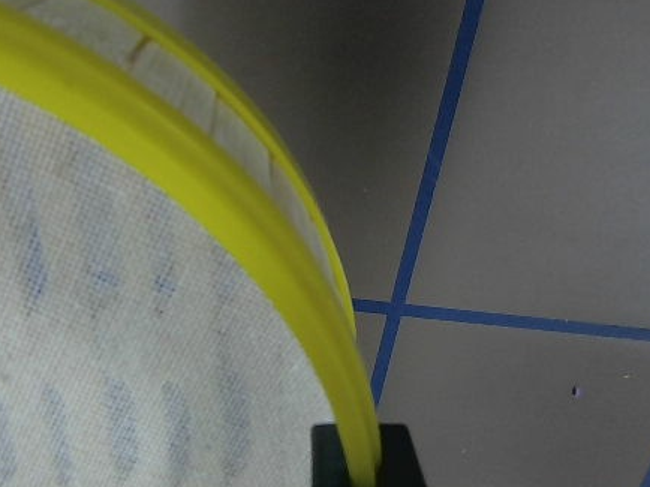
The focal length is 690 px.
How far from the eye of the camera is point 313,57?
0.388 m

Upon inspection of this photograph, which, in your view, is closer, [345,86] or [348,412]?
[348,412]

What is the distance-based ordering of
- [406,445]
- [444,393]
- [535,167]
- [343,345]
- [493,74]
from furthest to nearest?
[444,393] > [535,167] > [493,74] > [406,445] > [343,345]

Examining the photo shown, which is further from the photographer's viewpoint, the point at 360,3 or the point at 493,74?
the point at 493,74

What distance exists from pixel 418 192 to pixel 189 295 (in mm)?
300

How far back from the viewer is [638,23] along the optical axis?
39.2cm

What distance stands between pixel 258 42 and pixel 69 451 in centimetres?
26.9

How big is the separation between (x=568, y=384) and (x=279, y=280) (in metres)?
0.453

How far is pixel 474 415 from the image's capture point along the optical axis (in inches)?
20.65

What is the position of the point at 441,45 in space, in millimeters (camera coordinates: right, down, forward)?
(66, -113, 390)

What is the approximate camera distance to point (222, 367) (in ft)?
0.520

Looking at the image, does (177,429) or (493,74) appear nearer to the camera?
(177,429)

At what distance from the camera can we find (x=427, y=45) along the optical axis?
38.9cm

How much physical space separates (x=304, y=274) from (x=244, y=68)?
0.294 metres

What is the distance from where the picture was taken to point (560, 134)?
1.382ft

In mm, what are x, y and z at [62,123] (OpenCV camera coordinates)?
(-49, -22, 128)

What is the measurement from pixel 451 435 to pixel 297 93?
0.290m

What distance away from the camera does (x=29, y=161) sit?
13.3cm

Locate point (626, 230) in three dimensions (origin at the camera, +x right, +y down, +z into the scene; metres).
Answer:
(0.198, -0.009, 0.457)

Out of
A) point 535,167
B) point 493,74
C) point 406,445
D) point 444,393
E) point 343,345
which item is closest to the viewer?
point 343,345

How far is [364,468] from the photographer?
0.133 m

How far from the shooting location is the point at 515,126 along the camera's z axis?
1.368ft

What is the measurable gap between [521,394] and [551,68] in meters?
0.243
